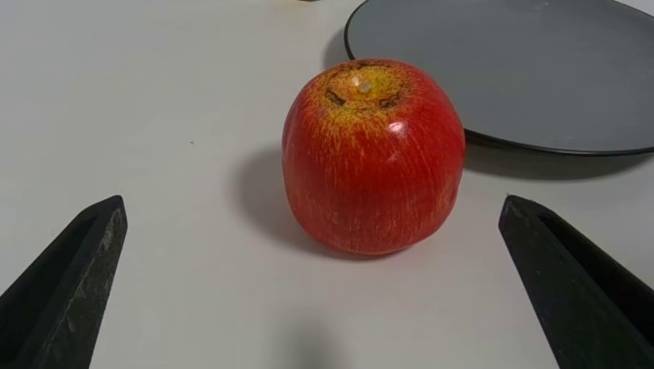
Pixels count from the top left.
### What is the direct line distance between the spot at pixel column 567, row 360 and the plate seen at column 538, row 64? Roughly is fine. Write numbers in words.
Thirty centimetres.

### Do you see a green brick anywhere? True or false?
False.

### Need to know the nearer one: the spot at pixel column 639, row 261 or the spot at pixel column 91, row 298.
The spot at pixel column 91, row 298.

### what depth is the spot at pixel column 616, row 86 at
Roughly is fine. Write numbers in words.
Thirty-four centimetres.

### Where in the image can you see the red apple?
column 373, row 155

